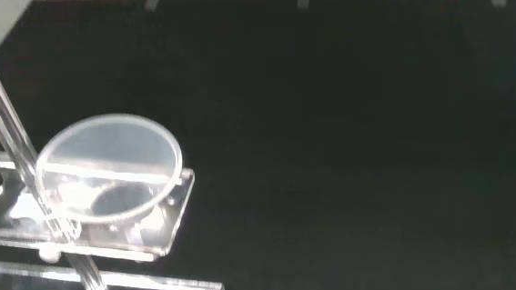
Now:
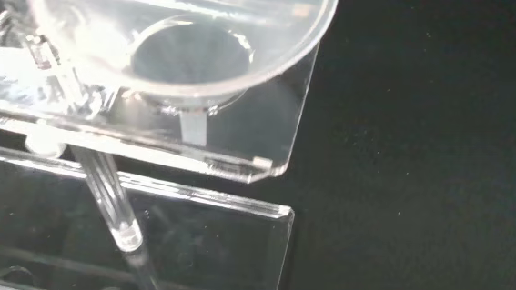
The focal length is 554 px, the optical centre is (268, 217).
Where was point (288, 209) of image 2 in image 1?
[220, 285]
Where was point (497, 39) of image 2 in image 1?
[368, 156]
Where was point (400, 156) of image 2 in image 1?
[299, 243]
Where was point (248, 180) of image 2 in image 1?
[152, 259]
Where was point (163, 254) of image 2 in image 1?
out of view
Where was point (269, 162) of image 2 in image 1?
[160, 248]
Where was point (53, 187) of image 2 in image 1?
[61, 287]
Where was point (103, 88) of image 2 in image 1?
[78, 221]
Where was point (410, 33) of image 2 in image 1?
[308, 158]
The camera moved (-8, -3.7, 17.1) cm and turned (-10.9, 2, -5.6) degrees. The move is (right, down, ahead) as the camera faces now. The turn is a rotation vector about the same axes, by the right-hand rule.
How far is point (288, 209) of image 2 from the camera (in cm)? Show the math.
Match in image 1: (220, 285)
Lens distortion: small
Without the rotation = (220, 285) rotated by (10.9, -2, 5.6) degrees = (199, 173)
Shift in x = 199 - 288 = -89 px
Pixels from centre = 199 - 268 = -69 px
Depth = (focal length × move right - pixels from centre × move ahead) / shift = (554 × (-8) - (-69) × 17.1) / (-89) = (-4432 - (-1179.9)) / (-89) = -3252.1 / (-89) = 36.5 cm
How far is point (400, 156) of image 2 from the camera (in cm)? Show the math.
Match in image 1: (299, 243)
Lens distortion: small
Without the rotation = (299, 243) rotated by (10.9, -2, 5.6) degrees = (282, 139)
Shift in x = 282 - 400 = -118 px
Pixels from centre = 282 - 268 = 14 px
Depth = (focal length × move right - pixels from centre × move ahead) / shift = (554 × (-8) - 14 × 17.1) / (-118) = (-4432 - 239.4) / (-118) = -4671.4 / (-118) = 39.6 cm
